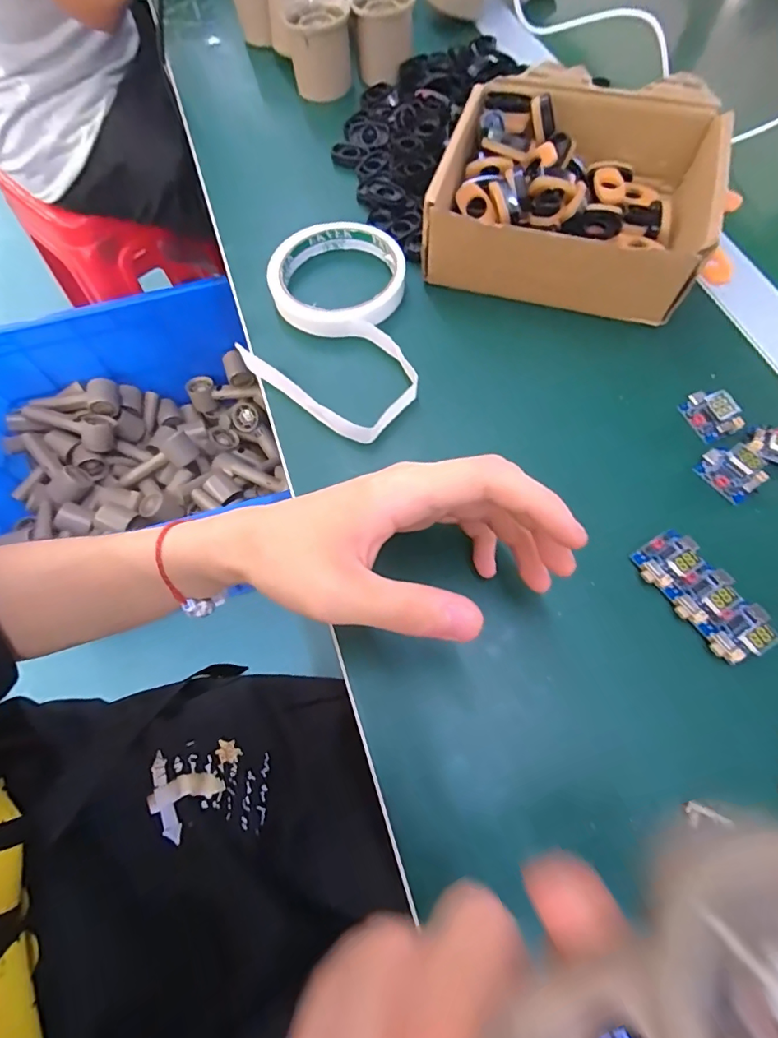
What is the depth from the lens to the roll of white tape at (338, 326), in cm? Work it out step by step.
Edges: (351, 222), (351, 441)
Real span across the view ≈ 14.3 cm
Span in pixels = 441 − 222 = 219 px
Focal length ≈ 490 px
Depth = focal length × real span ÷ span in pixels = 490 × 14.3 ÷ 219 = 32.0 cm
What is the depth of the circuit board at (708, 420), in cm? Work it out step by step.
Edges: (696, 392), (726, 437)
Real span across the view ≈ 3.1 cm
Span in pixels = √((726 − 696)² + (437 − 392)²) = 54 px
Depth = focal length × real span ÷ span in pixels = 490 × 3.1 ÷ 54 = 28.1 cm
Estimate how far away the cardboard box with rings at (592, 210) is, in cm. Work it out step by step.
Edges: (425, 194), (727, 194)
Real span across the view ≈ 19.9 cm
Span in pixels = 727 − 425 = 302 px
Depth = focal length × real span ÷ span in pixels = 490 × 19.9 ÷ 302 = 32.3 cm
